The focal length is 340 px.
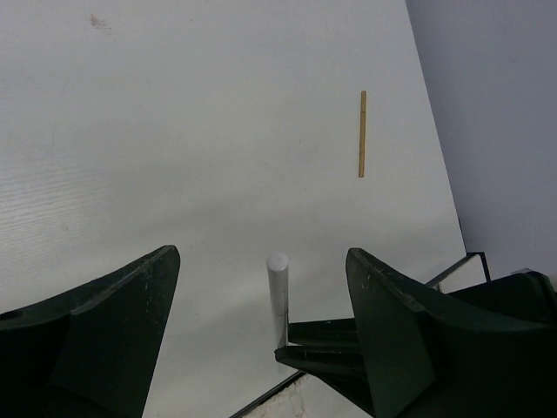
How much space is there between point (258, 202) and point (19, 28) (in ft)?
0.930

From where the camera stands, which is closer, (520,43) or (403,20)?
(520,43)

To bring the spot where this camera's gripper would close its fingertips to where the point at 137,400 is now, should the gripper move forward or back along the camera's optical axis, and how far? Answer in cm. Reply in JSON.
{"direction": "back", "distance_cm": 4.7}

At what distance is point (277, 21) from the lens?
1.569 ft

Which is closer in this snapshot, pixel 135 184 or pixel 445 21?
pixel 135 184

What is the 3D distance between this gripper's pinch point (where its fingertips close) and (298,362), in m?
0.060

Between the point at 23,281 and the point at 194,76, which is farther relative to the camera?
the point at 194,76

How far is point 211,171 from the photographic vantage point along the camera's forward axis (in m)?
0.393

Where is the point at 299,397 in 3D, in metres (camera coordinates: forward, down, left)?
(0.427, 0.231, -0.031)

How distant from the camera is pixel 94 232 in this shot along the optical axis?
31.4 cm

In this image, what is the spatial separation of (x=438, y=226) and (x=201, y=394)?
0.527m

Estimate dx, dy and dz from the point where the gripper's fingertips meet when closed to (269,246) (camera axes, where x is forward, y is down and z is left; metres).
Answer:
(0.277, 0.024, 0.002)

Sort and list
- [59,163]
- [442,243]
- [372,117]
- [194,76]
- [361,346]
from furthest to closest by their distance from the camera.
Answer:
[442,243], [372,117], [194,76], [59,163], [361,346]

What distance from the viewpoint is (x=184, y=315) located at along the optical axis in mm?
354

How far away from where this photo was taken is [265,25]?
0.464m

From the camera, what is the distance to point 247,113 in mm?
431

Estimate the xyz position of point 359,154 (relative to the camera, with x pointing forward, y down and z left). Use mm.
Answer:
(548, -96, -135)

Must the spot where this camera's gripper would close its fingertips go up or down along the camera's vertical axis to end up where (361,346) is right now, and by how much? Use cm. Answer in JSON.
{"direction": "down", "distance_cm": 2.9}

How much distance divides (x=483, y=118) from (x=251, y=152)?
1.757 ft

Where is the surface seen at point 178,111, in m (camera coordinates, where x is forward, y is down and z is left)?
(0.377, -0.114, 0.107)

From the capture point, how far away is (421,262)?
615 mm

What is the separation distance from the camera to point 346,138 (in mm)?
535

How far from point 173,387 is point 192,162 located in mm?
235

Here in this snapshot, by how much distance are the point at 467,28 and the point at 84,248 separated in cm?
77.6

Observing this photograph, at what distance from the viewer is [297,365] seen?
0.168 meters

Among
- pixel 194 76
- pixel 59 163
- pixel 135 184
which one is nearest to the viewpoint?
pixel 59 163

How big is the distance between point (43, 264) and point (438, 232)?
2.082 ft
